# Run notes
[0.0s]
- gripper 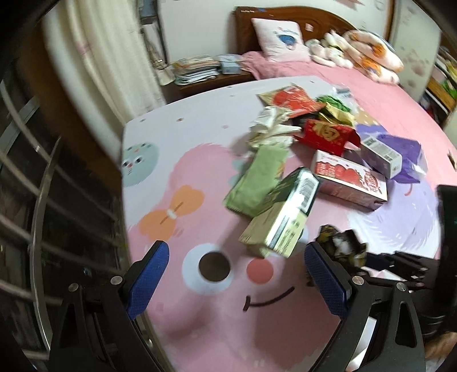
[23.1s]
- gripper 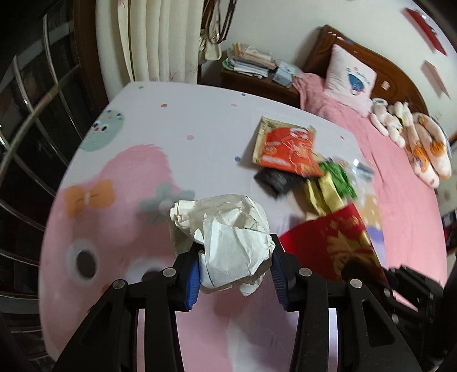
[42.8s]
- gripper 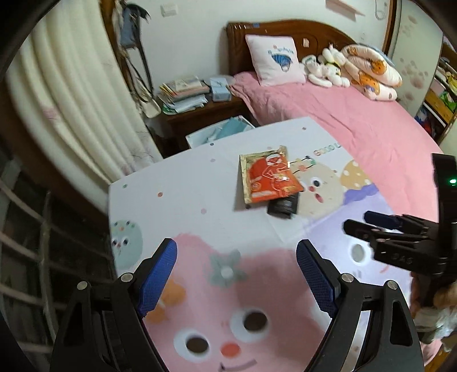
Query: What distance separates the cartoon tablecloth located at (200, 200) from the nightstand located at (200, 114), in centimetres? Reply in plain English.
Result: Straight-line distance, the cartoon tablecloth located at (200, 200) to the nightstand located at (200, 114): 69.8 centimetres.
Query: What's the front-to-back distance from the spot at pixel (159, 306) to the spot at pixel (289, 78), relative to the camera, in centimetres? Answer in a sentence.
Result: Behind the spot at pixel (159, 306), at a greater camera distance, sits the spot at pixel (289, 78), by 68.0 centimetres.
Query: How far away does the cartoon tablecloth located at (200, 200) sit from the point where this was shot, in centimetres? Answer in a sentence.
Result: The cartoon tablecloth located at (200, 200) sits 40.8 centimetres from the camera.
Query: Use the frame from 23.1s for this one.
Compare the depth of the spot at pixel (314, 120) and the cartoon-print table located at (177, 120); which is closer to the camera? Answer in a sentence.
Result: Checking the spot at pixel (314, 120) against the cartoon-print table located at (177, 120), the one with less depth is the cartoon-print table located at (177, 120).
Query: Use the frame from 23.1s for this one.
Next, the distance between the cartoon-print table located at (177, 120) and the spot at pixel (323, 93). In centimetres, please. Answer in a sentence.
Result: A straight line from the cartoon-print table located at (177, 120) to the spot at pixel (323, 93) would be 92.5 centimetres long.
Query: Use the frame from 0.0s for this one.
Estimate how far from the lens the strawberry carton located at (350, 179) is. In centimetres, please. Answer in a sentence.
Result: Seen from the camera, the strawberry carton located at (350, 179) lies at a depth of 22.3 centimetres.
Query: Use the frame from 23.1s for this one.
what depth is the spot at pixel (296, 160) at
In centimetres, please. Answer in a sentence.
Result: The distance between the lens and the spot at pixel (296, 160) is 27.1 centimetres.
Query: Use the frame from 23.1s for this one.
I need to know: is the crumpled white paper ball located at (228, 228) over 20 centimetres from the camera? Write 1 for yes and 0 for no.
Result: 0
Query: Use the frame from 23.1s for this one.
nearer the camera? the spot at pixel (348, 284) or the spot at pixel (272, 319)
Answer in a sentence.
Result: The nearer to the camera, of the spot at pixel (348, 284) and the spot at pixel (272, 319), is the spot at pixel (348, 284).
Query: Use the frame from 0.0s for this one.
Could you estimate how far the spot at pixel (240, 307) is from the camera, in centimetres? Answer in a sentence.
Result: The depth of the spot at pixel (240, 307) is 18.8 centimetres.
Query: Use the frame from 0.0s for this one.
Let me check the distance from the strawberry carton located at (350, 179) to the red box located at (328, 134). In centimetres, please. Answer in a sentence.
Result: Going straight from the strawberry carton located at (350, 179) to the red box located at (328, 134) covers 9.4 centimetres.
